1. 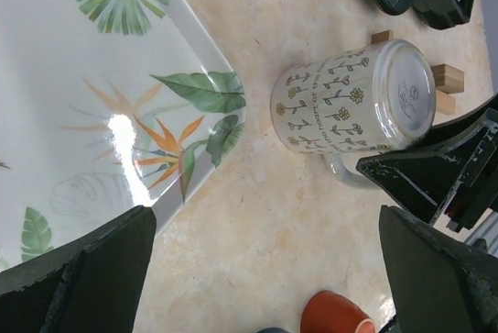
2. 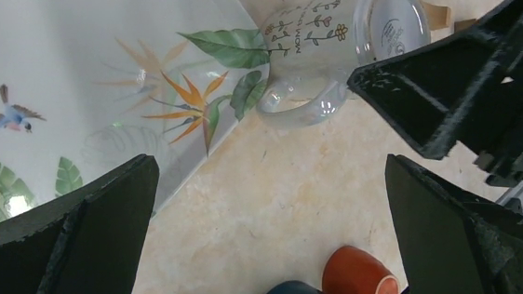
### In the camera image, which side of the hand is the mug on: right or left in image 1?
right

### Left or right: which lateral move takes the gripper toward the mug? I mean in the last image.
right

